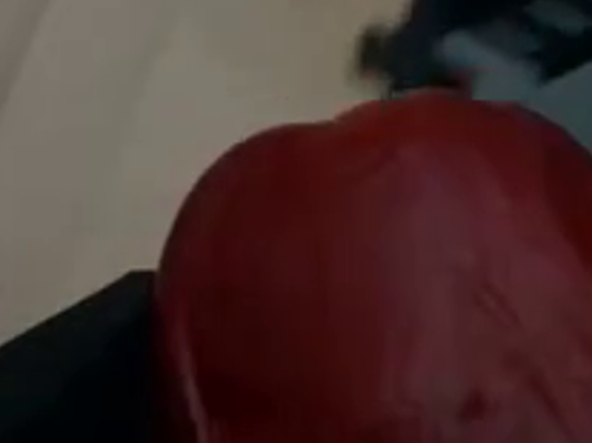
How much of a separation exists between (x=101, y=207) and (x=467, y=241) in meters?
0.299

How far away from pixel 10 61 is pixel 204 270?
0.301 m

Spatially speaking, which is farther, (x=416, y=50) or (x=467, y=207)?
(x=416, y=50)

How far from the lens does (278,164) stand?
3.82 inches

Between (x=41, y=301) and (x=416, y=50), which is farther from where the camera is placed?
(x=416, y=50)

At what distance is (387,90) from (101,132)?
0.137m

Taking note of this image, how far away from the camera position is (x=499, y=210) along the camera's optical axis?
8.7cm

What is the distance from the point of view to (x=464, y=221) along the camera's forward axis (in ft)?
0.283

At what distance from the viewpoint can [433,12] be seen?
45.7cm

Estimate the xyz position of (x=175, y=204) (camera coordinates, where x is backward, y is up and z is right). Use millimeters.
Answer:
(-383, 7, -48)

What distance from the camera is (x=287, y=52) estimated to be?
42.1 centimetres

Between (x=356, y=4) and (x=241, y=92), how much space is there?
3.15 inches

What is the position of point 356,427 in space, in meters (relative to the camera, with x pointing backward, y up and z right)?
(-0.080, -0.017, 0.005)

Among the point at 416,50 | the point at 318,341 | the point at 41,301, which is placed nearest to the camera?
the point at 318,341

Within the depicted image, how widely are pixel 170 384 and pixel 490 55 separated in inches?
16.24

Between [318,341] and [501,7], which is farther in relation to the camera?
[501,7]

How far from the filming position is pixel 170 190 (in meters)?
0.383

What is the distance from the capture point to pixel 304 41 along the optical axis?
0.427 meters

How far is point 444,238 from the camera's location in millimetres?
85

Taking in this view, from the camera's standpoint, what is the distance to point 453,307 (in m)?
0.082

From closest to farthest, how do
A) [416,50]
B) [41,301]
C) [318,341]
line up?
[318,341]
[41,301]
[416,50]

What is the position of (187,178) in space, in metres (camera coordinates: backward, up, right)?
(-0.388, 0.018, -0.044)
